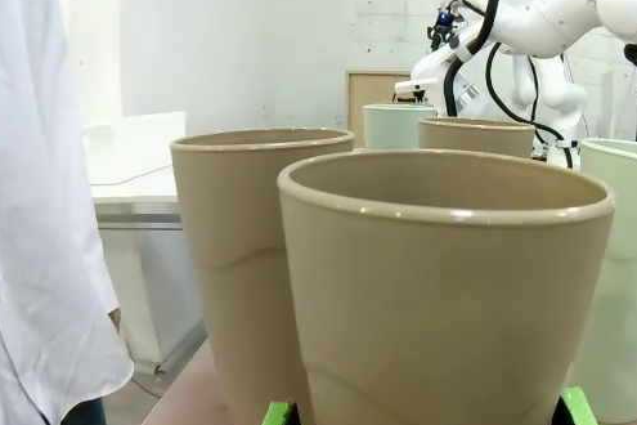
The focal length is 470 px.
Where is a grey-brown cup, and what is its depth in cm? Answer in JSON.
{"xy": [445, 268], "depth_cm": 8.3}
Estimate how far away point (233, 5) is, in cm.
233.3
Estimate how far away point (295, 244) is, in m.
0.104
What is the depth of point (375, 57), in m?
3.177
